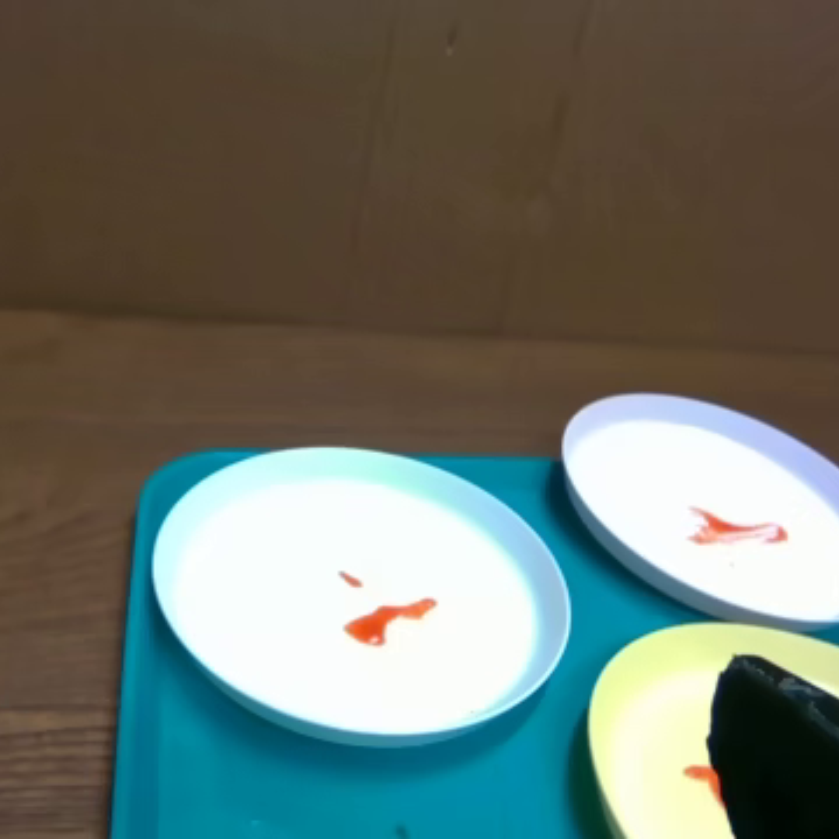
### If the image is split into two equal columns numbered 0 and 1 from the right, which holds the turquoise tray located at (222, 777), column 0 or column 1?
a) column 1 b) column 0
a) column 1

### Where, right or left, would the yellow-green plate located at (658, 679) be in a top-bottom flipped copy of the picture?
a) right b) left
a) right

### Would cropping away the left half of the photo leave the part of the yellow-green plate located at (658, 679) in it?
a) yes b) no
a) yes

